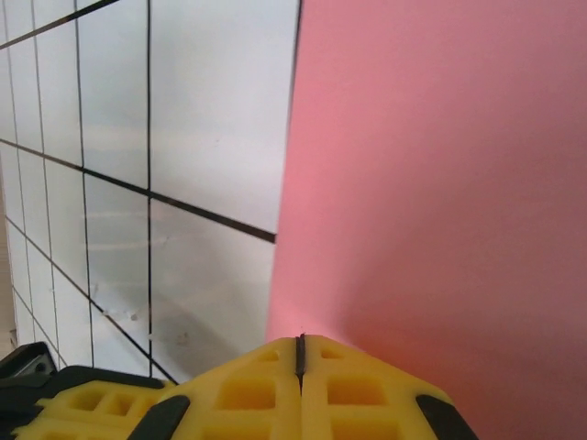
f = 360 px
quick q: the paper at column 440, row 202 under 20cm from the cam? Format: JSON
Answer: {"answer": true}
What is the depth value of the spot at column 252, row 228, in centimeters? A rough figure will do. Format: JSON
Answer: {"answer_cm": 14}
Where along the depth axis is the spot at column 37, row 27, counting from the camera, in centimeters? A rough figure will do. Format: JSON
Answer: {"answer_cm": 29}
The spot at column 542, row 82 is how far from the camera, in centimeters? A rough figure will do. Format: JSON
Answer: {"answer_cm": 7}
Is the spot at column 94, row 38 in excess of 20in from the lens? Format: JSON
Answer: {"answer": false}
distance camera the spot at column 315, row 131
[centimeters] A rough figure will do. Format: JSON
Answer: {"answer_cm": 11}
